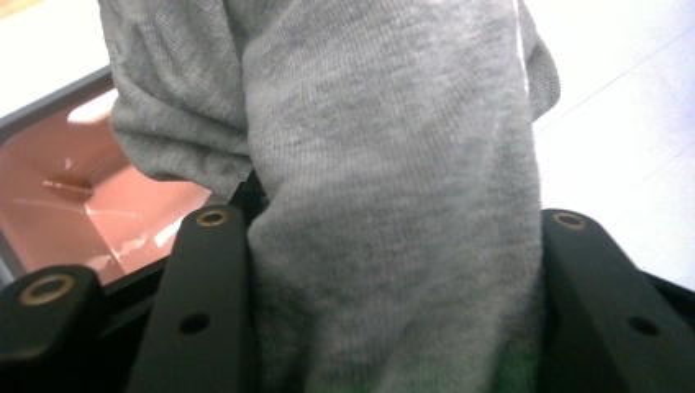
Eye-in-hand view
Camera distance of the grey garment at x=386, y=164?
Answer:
~64 mm
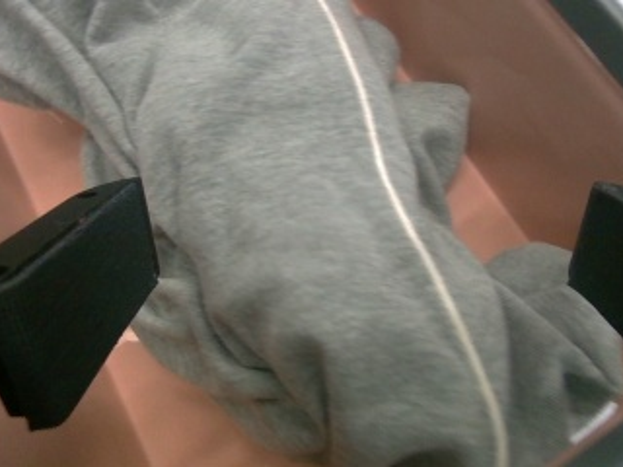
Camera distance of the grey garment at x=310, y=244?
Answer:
~97 mm
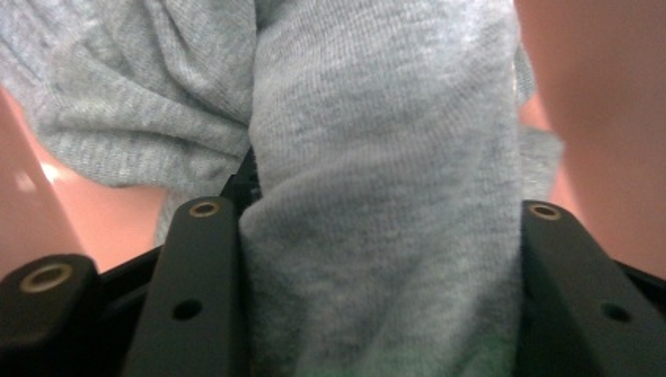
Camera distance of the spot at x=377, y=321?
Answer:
~66 mm
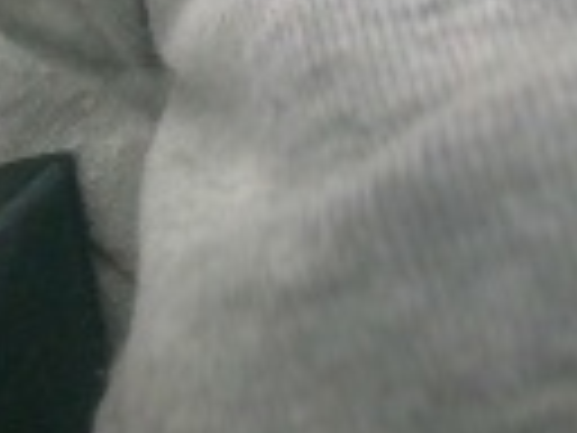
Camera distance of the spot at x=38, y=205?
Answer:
~83 mm
